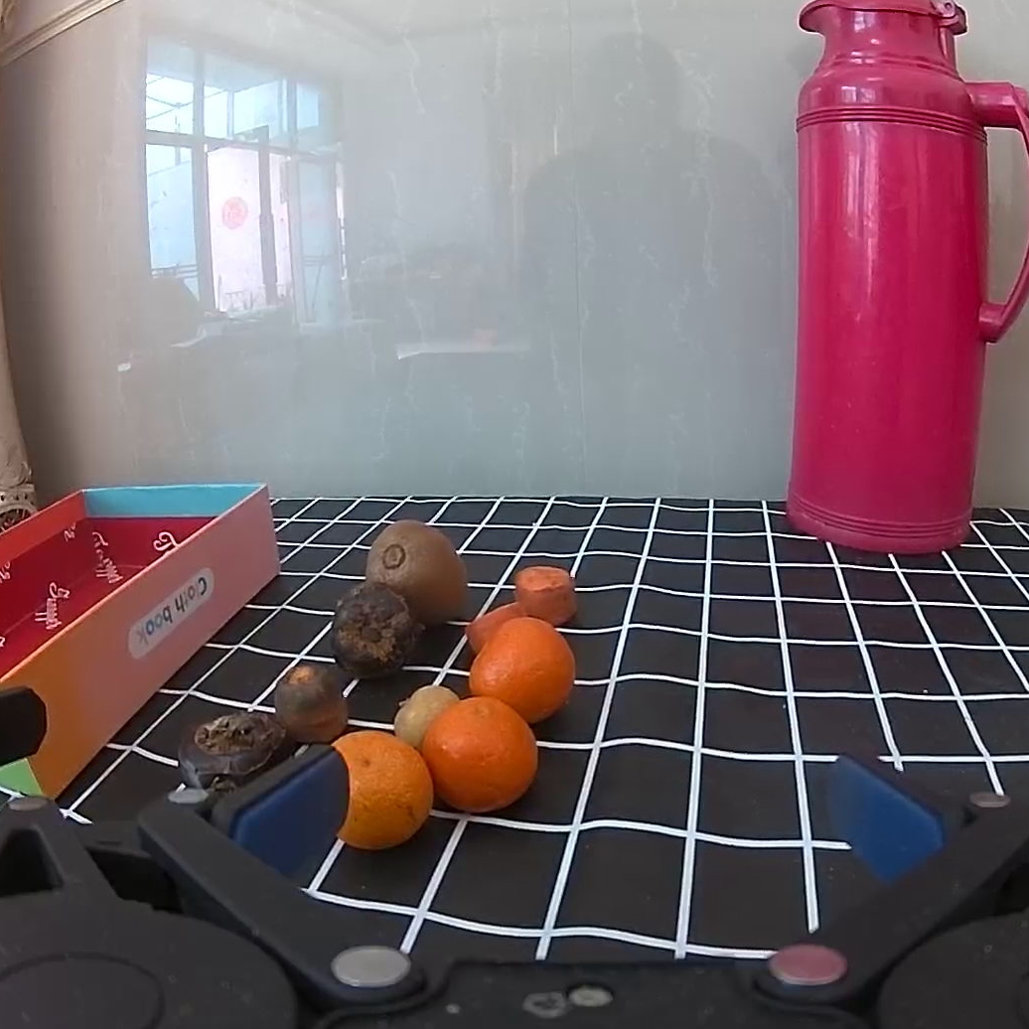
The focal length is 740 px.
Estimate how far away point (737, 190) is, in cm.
50.6
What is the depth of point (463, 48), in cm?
48.4
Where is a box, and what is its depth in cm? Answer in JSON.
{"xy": [54, 587], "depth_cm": 41.8}
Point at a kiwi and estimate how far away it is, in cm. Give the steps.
Location: (412, 560)
Edges: (378, 536), (464, 604)
Span in the image = sqrt((464 - 378)^2 + (604 - 536)^2) = 110 px
Physical span ≈ 5.6 cm
Depth = focal length * physical span / span in the image = 740 * 5.6 / 110 = 37.7 cm
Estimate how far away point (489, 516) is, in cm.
54.2
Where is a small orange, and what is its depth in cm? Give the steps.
Location: (479, 748)
Edges: (463, 700), (500, 808)
Span in the image = sqrt((500 - 463)^2 + (808 - 700)^2) = 114 px
Physical span ≈ 4.0 cm
Depth = focal length * physical span / span in the image = 740 * 4.0 / 114 = 26.0 cm
